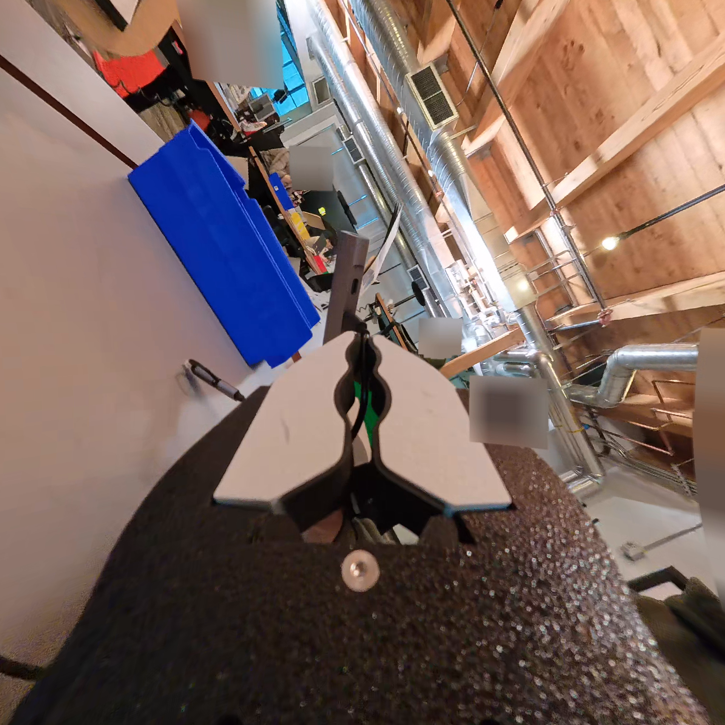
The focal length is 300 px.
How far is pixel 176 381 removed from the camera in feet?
0.866

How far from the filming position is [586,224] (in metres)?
3.151

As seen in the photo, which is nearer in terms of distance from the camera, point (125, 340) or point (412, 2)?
point (125, 340)

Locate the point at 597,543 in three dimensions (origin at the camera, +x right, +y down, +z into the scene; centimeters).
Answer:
(4.4, 3.4, 5.6)

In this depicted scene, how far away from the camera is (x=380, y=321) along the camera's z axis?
334.5 cm

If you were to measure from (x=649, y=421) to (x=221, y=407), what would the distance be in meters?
4.209

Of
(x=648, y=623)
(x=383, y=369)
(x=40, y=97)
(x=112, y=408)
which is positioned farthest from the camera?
(x=648, y=623)

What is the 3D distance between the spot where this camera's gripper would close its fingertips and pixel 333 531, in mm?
168

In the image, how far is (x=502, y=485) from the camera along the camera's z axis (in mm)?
67

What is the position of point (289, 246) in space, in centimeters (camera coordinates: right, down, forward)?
(-101.6, -160.1, 420.7)

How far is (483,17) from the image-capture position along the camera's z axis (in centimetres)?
311.9

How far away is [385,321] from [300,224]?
1.644 meters

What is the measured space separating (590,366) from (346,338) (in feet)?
15.280

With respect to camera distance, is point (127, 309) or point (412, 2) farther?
point (412, 2)

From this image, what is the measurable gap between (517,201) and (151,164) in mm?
4650

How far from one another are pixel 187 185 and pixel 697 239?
3.431 m

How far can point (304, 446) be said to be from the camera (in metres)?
0.075

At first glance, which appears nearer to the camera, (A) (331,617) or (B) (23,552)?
(A) (331,617)

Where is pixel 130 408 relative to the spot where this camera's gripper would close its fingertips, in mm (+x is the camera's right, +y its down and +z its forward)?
(-156, 42, 62)

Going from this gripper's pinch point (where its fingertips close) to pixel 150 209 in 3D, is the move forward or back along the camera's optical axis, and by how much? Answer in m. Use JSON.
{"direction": "forward", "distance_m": 0.224}

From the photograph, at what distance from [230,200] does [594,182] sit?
3732 mm

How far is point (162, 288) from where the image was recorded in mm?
316

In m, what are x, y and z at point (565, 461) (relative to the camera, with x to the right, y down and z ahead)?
(2.552, 1.239, 3.817)

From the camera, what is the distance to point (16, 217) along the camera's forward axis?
0.639ft

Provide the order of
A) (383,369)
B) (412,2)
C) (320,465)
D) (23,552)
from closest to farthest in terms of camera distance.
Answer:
(320,465) → (383,369) → (23,552) → (412,2)

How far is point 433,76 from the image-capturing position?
10.928 ft

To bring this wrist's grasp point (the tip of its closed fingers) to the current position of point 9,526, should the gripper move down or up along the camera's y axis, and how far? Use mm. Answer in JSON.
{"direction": "down", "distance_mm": 77}
